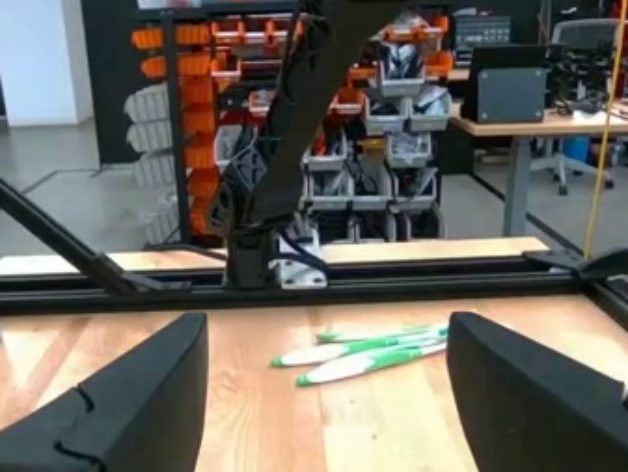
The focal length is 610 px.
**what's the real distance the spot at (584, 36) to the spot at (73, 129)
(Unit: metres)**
roughly 4.29 m

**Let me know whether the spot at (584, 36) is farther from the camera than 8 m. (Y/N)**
N

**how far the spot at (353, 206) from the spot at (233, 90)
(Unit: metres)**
roughly 0.67 m

